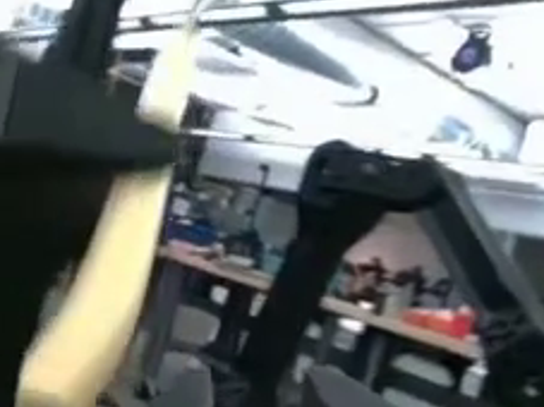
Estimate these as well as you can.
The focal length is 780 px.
ok so point (58, 324) and point (317, 185), which one is further away from the camera in this shot
[A] point (58, 324)
[B] point (317, 185)
B
Distance, point (58, 324) to point (317, 185)?
[A] 62.9 cm
[B] 10.5 cm
[C] 34.6 cm
[D] 19.1 cm
A
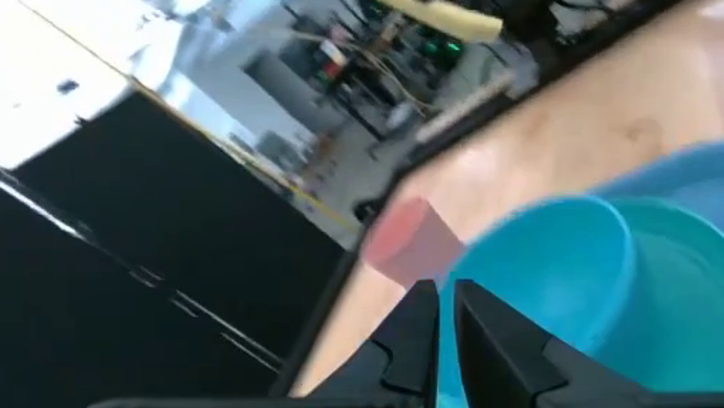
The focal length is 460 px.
ok so point (683, 181) and point (555, 44), which one is further away from the camera in this shot
[A] point (683, 181)
[B] point (555, 44)
B
Distance, point (683, 181) to point (328, 405)?
[A] 36.8 cm
[B] 56.8 cm
A
